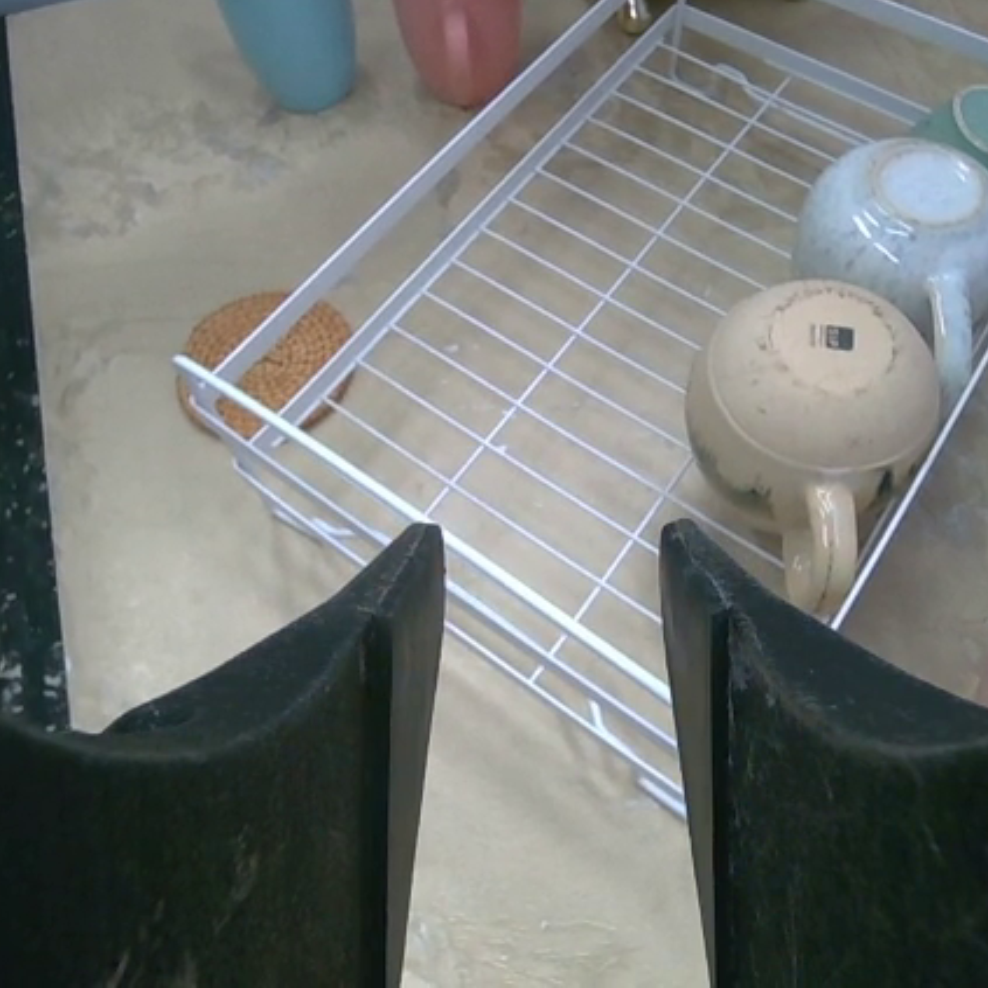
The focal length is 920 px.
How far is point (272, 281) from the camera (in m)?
0.543
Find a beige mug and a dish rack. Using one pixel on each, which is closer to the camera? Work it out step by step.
Beige mug: pixel (813, 391), depth ≈ 34.0 cm
Dish rack: pixel (533, 304), depth ≈ 52.7 cm
Depths: 34.0 < 52.7
Closer to the camera: beige mug
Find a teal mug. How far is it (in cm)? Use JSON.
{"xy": [986, 122], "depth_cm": 45.0}
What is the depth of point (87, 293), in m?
0.542
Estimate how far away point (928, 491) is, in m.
0.468
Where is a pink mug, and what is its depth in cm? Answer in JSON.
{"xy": [461, 19], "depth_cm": 53.9}
